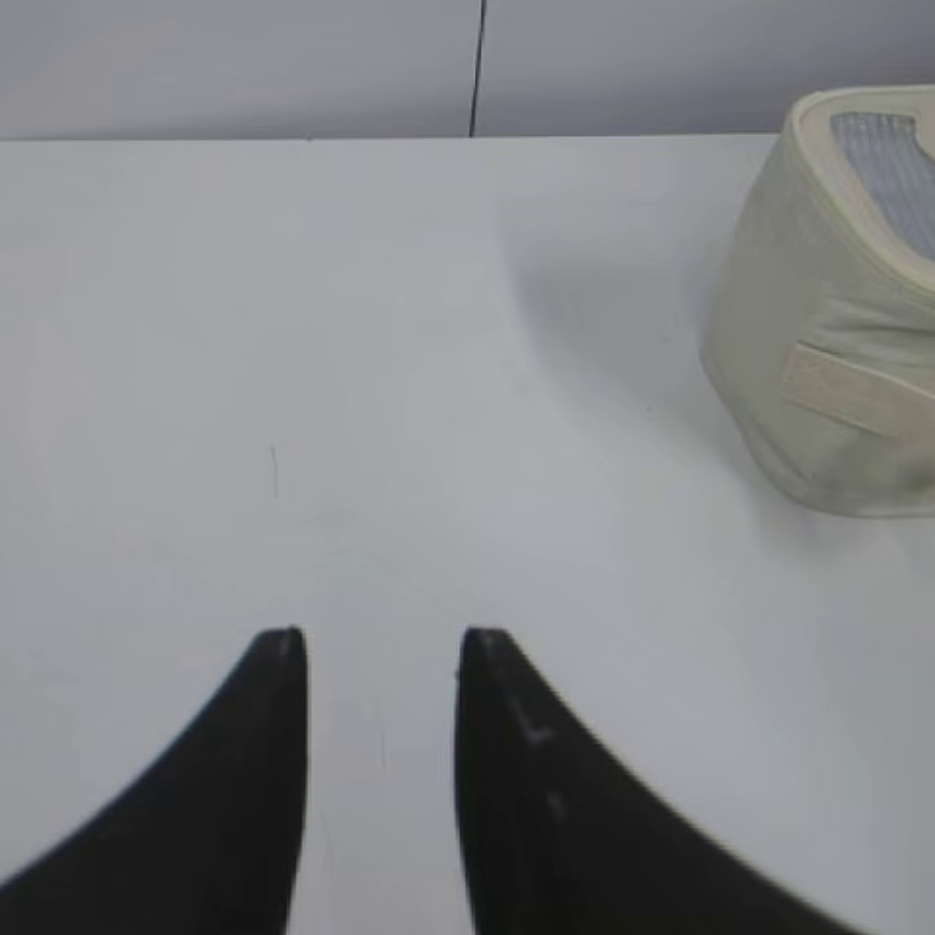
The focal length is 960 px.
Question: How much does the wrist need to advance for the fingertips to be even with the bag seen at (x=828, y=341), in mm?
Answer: about 313 millimeters

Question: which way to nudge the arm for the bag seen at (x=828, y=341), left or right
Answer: right

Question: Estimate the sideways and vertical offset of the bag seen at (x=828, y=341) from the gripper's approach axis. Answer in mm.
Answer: right 202 millimeters, down 42 millimeters

